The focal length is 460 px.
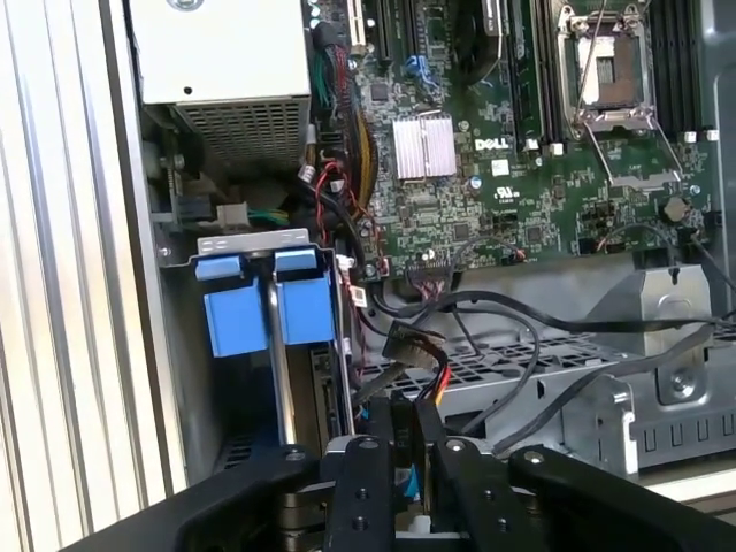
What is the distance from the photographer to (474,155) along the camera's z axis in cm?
33.7

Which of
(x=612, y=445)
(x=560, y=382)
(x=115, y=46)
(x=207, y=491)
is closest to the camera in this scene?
(x=207, y=491)

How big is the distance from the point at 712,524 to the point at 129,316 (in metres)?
0.341

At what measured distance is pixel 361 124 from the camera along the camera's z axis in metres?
0.256

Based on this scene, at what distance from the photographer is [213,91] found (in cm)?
17.0

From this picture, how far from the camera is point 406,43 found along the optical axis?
0.324 meters

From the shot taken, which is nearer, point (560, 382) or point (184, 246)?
point (184, 246)

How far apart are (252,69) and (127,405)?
26.8 centimetres

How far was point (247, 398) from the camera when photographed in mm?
326

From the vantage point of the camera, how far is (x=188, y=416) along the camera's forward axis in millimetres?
199

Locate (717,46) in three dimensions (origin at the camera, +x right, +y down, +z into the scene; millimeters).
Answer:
(275, -186, 357)

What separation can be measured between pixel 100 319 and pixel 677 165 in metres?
0.434

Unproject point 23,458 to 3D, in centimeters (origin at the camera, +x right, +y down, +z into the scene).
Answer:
(-24.5, 12.5, 31.9)

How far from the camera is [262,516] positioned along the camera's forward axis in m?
0.101

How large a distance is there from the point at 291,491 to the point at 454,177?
274 mm

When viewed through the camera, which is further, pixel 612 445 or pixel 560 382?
pixel 560 382

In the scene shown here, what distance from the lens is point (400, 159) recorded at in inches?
12.60
